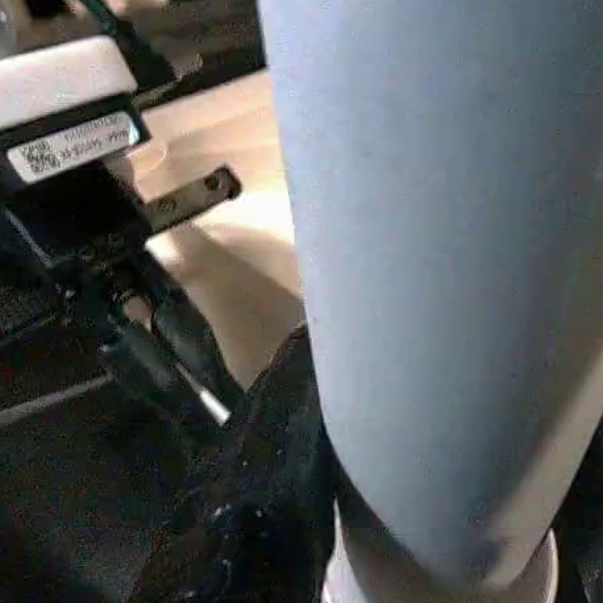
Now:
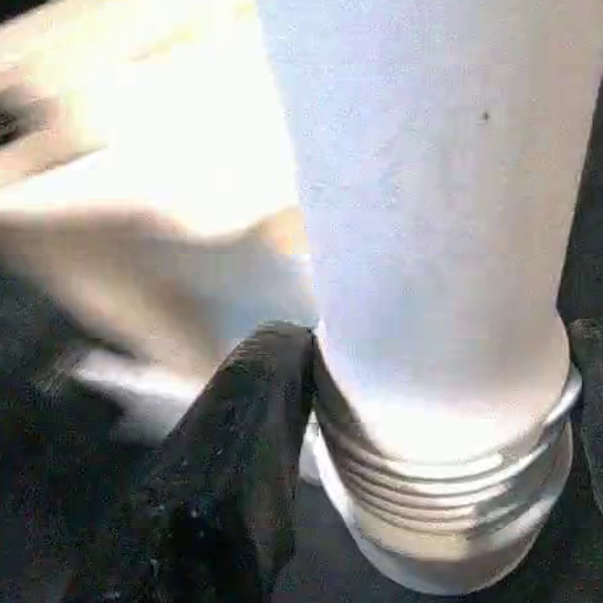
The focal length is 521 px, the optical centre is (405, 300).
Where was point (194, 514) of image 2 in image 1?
on the gripper
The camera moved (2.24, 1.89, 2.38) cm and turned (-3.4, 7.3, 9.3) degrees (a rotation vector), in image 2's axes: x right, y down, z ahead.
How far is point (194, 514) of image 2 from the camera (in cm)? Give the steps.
In image 1: it moves with the camera, so can't triangulate
Depth by eye ~ 5.6 cm
